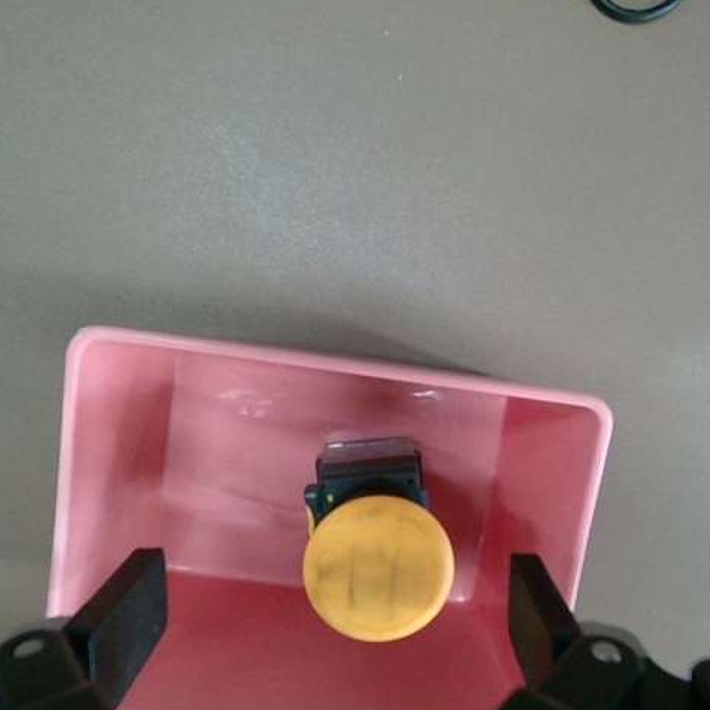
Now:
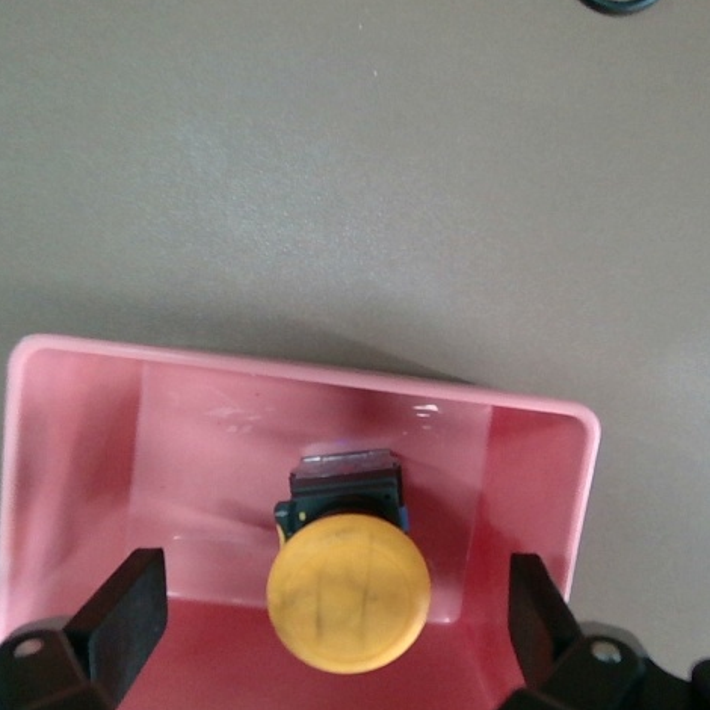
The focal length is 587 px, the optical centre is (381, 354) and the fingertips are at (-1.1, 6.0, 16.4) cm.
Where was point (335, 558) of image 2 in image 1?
[367, 535]
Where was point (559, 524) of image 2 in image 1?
[571, 510]
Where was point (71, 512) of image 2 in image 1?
[114, 494]
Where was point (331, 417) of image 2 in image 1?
[354, 406]
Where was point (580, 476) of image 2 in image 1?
[592, 465]
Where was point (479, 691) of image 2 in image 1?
[494, 666]
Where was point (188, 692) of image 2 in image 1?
[225, 661]
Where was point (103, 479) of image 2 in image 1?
[141, 463]
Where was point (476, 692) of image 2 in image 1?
[491, 667]
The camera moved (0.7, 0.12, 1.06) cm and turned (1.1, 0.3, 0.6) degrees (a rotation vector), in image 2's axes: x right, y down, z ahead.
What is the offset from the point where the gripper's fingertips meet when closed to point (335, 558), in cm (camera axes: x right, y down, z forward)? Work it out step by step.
In image 1: (367, 535)
Lens distortion: small
Corrected for the turn = (367, 535) rotated by (-1.1, -0.3, -0.6) degrees = (366, 548)
Parallax in x = 366 - 335 = 31 px
Pixels from centre = 366 - 381 = -15 px
Depth = (focal length * move right - pixels from centre * move ahead) / parallax = (587 * 0.7 - (-15) * 1.06) / 31 = (410.9 - (-15.9)) / 31 = 426.8 / 31 = 13.8 cm
Right of the camera = (x - centre x) * depth / focal length = (335 - 381) * 13.8 / 587 = -1.1 cm
Down from the camera = (y - centre y) * depth / focal length = (558 - 354) * 13.8 / 587 = 4.8 cm
Offset = (right, down, depth) - fingertips = (-1.1, 4.8, 13.8) - (-1.1, 6.0, 16.4) = (0.0, -1.2, -2.6) cm
Between the fingers? maybe
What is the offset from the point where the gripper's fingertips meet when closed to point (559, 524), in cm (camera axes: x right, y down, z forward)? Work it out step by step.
In image 1: (571, 510)
Lens distortion: small, but the shift is too small to rely on once the turn is undone
Depth by eye ~ 16.1 cm
Right of the camera = (x - centre x) * depth / focal length = (559 - 381) * 16.1 / 587 = 4.9 cm
Down from the camera = (y - centre y) * depth / focal length = (524 - 354) * 16.1 / 587 = 4.7 cm
Offset = (right, down, depth) - fingertips = (4.9, 4.7, 16.1) - (-1.1, 6.0, 16.4) = (6.0, -1.3, -0.3) cm
Between the fingers? no
